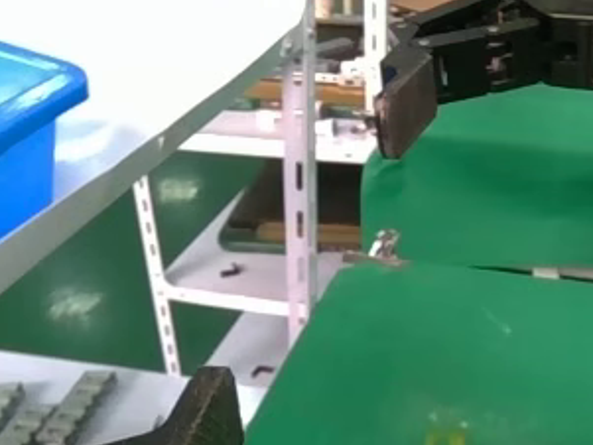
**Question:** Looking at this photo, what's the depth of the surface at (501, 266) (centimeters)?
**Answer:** about 142.1 cm

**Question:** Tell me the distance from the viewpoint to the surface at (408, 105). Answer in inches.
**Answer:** about 11.3 in

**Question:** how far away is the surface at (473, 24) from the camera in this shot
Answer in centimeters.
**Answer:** about 32.8 cm

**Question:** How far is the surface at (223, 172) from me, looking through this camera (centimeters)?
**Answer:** about 304.7 cm

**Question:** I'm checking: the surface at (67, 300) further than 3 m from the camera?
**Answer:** no

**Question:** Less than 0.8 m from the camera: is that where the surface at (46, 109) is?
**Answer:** yes

